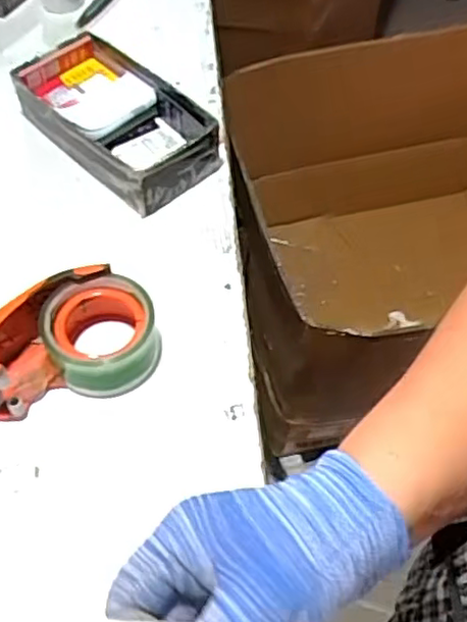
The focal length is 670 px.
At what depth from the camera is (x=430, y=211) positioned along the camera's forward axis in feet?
4.830

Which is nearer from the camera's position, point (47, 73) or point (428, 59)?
point (47, 73)

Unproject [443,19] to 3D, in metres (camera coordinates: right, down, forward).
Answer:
(0.640, -0.891, 2.161)

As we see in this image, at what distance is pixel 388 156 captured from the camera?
137.6 centimetres

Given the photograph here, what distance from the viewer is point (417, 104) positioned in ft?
4.246

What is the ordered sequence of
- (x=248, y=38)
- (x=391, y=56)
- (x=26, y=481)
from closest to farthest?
(x=26, y=481)
(x=391, y=56)
(x=248, y=38)

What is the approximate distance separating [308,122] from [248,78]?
0.578ft

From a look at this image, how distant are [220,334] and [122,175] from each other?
6.83 inches

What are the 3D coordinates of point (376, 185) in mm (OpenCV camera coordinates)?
(291, -256, 1413)

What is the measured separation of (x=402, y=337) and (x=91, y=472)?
1.610 feet

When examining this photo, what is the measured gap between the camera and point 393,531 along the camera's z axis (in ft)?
0.899

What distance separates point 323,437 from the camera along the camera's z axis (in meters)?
1.107

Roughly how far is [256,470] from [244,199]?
53.9 centimetres

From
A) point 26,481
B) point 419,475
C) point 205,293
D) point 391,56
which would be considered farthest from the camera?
point 391,56

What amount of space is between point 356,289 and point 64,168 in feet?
3.131

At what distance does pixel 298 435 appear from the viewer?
1.087 meters

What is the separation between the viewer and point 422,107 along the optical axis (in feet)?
4.268

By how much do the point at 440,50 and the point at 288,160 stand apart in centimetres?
31.6

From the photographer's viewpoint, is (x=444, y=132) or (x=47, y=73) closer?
(x=47, y=73)

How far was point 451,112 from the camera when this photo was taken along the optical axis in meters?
1.324

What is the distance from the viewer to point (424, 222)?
1482mm

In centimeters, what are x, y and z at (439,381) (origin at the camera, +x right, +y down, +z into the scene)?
(9.7, 3.4, 32.3)

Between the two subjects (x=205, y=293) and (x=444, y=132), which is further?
(x=444, y=132)
